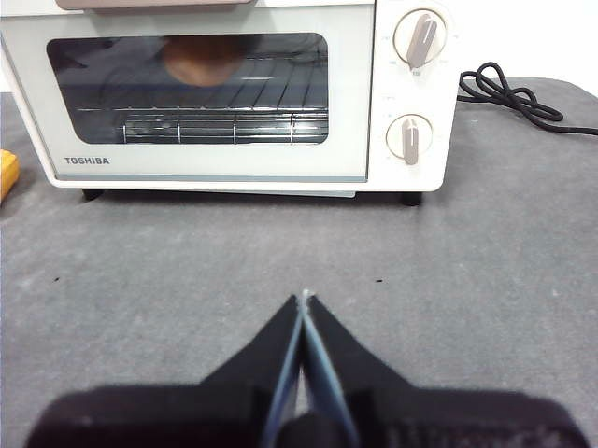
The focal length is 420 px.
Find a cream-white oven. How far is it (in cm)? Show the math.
Pixel: (115, 61)
Edge pixels: (16, 98), (455, 98)
Apparent size = 455 - 16 = 439 px
Real size ≈ 35.7 cm
Distance = focal length × real size / apparent size = 420 × 35.7 / 439 = 34.2 cm
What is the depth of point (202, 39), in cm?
31.6
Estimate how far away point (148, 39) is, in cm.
31.8
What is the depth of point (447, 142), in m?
0.342
